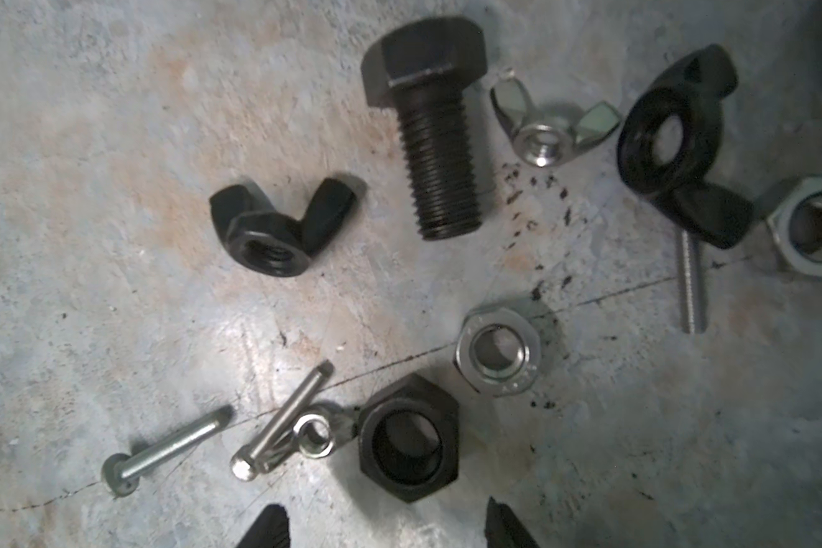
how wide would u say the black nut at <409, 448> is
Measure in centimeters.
2.3 centimeters
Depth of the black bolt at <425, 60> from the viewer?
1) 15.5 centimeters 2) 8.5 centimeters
2) 8.5 centimeters
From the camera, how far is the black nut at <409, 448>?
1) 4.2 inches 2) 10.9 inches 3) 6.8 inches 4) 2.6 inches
1) 4.2 inches
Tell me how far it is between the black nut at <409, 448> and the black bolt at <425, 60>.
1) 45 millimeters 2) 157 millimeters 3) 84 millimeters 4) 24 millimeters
3) 84 millimeters
